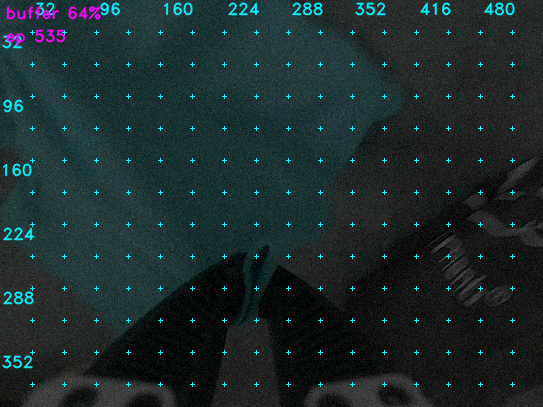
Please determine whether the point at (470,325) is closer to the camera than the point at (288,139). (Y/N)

N

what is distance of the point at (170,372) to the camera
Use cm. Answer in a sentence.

From the lens, the point at (170,372) is about 8.1 centimeters away.

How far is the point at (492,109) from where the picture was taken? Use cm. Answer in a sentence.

The distance from the camera to the point at (492,109) is 25.6 centimeters.

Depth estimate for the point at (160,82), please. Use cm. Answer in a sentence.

Looking through the camera, the point at (160,82) is about 22.2 centimeters away.

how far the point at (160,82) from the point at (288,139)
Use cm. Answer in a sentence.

The straight-line distance between the point at (160,82) and the point at (288,139) is 8.1 centimeters.

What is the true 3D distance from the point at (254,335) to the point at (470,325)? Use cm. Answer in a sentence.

The point at (254,335) and the point at (470,325) are 15.2 centimeters apart.

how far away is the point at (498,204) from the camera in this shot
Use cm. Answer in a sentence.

The distance from the camera to the point at (498,204) comes out to 24.8 centimeters.

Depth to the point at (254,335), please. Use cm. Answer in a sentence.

Relative to the camera, the point at (254,335) sits at a depth of 27.3 centimeters.

